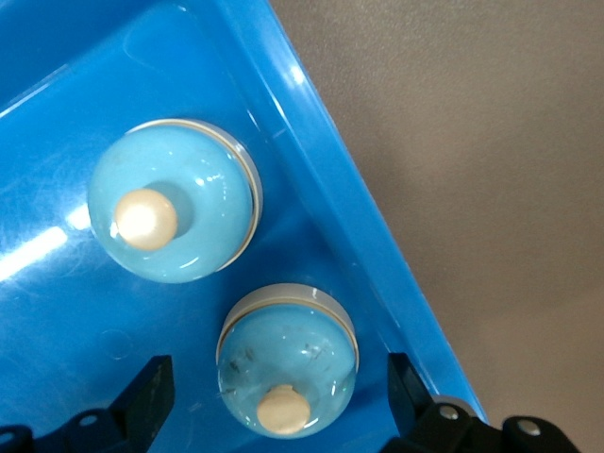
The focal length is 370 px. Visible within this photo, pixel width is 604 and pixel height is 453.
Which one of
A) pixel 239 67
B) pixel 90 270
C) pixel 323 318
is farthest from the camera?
pixel 90 270

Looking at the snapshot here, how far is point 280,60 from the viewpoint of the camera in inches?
4.44

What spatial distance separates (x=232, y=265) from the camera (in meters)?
0.167

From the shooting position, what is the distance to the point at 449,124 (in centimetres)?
15.0

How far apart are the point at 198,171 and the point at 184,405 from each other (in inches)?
5.24

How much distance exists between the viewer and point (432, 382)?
0.144m

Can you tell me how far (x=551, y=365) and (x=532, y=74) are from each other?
0.140m

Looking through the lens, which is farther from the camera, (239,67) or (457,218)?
(457,218)

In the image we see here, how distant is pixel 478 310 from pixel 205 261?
12.9cm

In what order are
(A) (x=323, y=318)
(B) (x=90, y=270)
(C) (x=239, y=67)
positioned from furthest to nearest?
(B) (x=90, y=270)
(A) (x=323, y=318)
(C) (x=239, y=67)

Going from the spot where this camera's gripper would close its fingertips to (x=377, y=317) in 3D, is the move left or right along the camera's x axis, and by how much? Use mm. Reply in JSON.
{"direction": "right", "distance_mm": 43}

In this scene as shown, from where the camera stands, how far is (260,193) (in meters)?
0.146

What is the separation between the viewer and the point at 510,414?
7.50 inches

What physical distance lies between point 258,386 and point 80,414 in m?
0.059

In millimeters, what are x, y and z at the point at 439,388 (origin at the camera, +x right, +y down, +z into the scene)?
(54, 64, 145)

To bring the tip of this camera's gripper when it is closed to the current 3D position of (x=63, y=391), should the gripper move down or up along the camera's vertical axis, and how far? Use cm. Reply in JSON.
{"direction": "down", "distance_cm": 2.4}

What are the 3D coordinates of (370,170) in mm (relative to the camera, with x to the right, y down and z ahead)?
(28, -24, 155)

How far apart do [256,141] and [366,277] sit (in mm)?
70

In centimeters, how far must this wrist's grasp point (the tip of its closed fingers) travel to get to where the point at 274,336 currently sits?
2.8

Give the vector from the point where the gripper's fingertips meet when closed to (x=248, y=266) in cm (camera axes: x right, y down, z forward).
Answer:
(-1.5, -4.2, 0.3)

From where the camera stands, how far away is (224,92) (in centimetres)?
14.3

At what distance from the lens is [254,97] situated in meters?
0.131

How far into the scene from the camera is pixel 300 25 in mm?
139

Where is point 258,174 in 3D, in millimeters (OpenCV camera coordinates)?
(-19, -22, 152)

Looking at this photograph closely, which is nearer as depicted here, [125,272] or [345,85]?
[345,85]

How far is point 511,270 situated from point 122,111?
18.3cm
